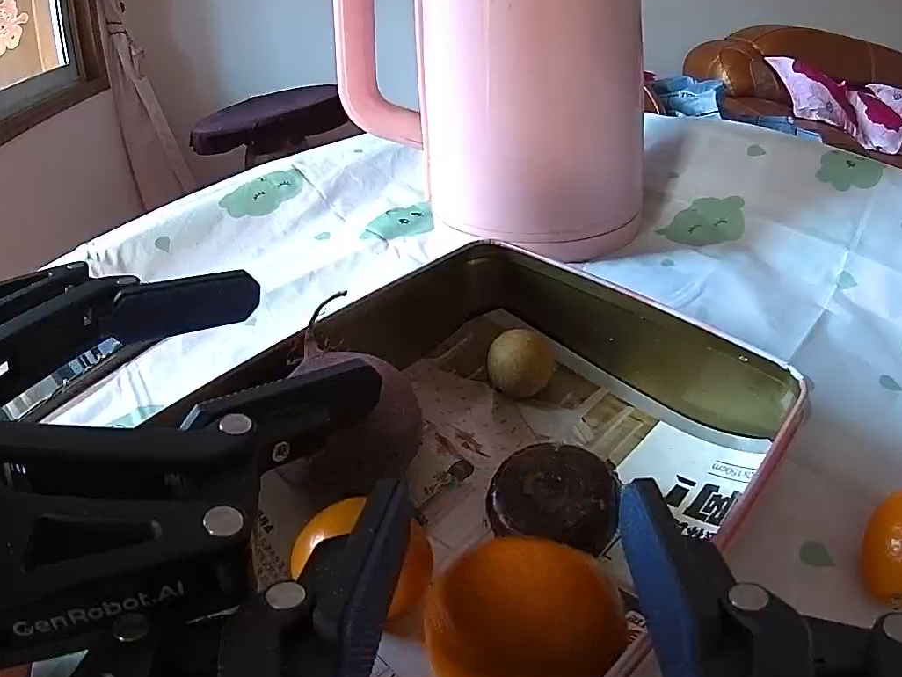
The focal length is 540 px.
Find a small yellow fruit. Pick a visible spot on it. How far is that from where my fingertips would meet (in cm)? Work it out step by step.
Where the fingertips would meet: pixel (516, 501), depth ~ 12.9 cm
Small yellow fruit: pixel (517, 360), depth ~ 20.2 cm
Ahead = object depth - fingertip depth = 20.2 - 12.9 = 7.3 cm
Right of the fingertips ~ 0.1 cm
Down from the fingertips ~ -3.4 cm
Distance = sqrt(ahead**2 + right**2 + down**2) = sqrt(7.3**2 + 0.1**2 + (-3.4)**2) = 8.1 cm
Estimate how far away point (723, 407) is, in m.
0.18
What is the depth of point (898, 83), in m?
2.16
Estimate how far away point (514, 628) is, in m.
0.10
